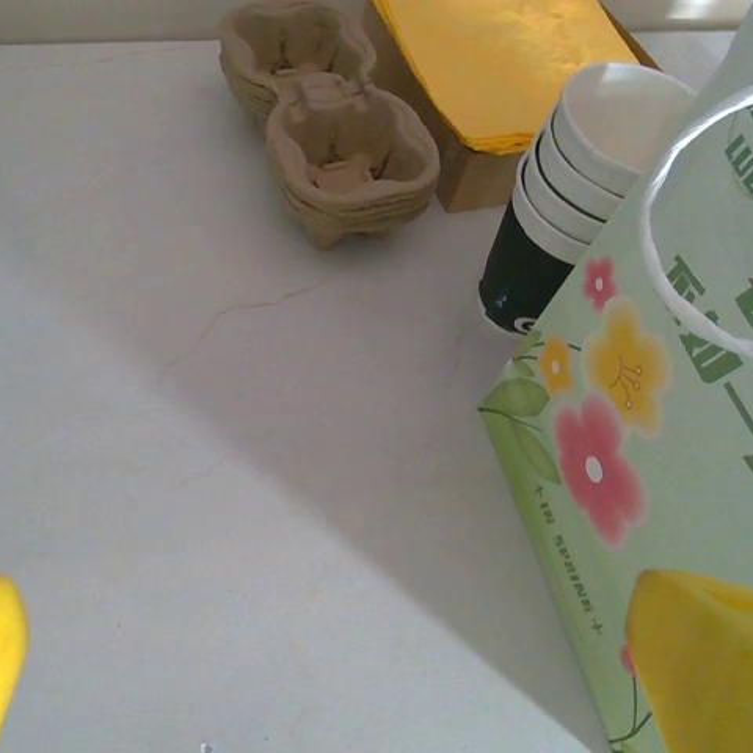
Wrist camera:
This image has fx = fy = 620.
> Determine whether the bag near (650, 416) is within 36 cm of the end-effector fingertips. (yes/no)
yes
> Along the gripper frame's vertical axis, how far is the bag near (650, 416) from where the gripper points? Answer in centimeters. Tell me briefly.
Move 4.5 cm down.
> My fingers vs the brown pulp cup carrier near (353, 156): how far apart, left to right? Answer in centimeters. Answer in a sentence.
The lateral shift required before the jaws line up with the brown pulp cup carrier near (353, 156) is 2.4 cm to the right.
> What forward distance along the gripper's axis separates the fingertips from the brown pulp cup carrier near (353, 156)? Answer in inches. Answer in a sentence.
The forward distance from the fingertips along the tool axis to the brown pulp cup carrier near (353, 156) is 15.8 in.
